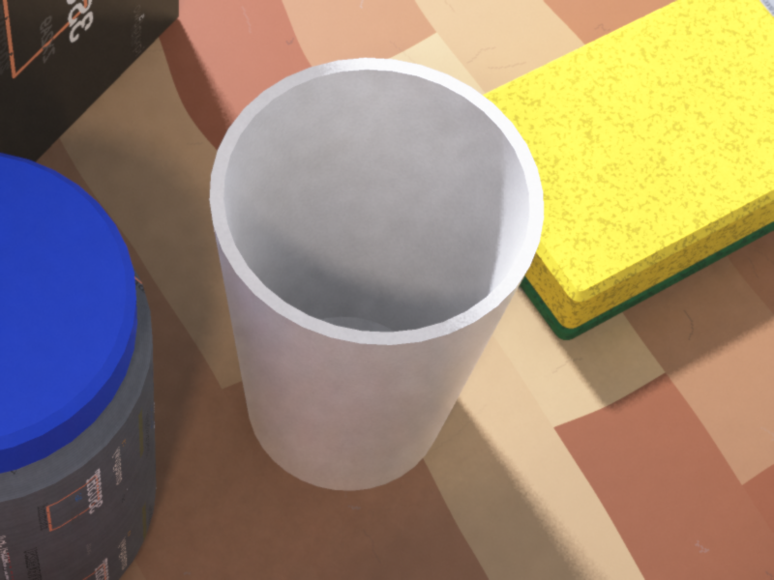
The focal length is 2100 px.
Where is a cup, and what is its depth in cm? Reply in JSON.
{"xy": [367, 248], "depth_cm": 52.6}
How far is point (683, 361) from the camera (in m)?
0.558
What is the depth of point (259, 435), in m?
0.529
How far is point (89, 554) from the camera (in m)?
0.478
